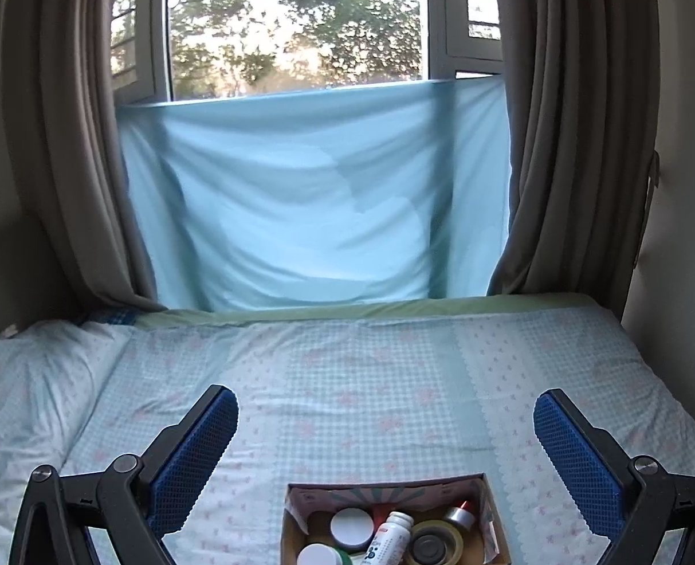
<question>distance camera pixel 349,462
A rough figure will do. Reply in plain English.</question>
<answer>Depth: 61 centimetres.</answer>
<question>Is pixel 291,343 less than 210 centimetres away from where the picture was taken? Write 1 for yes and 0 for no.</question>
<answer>1</answer>
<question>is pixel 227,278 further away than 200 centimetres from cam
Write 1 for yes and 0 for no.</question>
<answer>0</answer>
